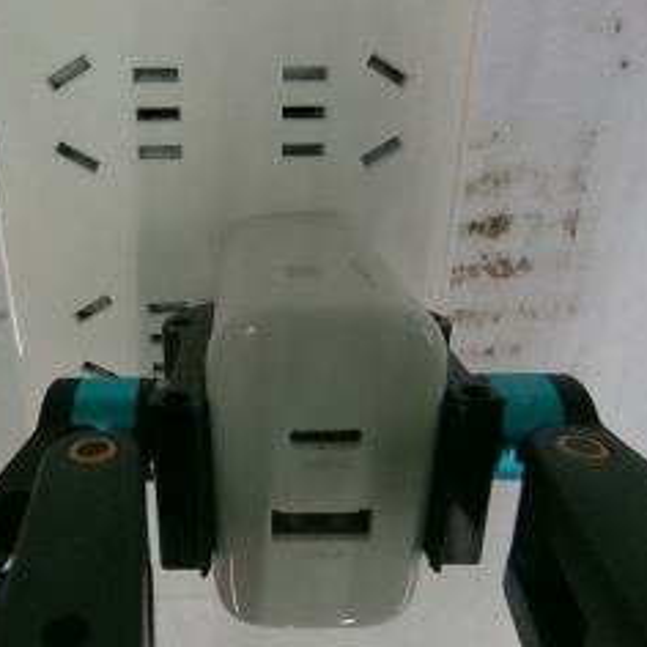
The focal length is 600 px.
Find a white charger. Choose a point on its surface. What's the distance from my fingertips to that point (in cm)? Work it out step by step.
Where the fingertips would meet: at (285, 351), depth ~ 11.2 cm
White charger: at (330, 352), depth ~ 7.1 cm
Forward = object depth - fingertip depth = 7.1 - 11.2 = -4.1 cm
Right of the fingertips ~ 0.2 cm
Down from the fingertips ~ -0.2 cm
Total distance = sqrt(forward**2 + right**2 + down**2) = sqrt((-4.1)**2 + 0.2**2 + (-0.2)**2) = 4.1 cm
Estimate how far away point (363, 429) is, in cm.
7.5
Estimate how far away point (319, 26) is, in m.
0.099
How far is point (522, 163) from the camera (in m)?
0.139
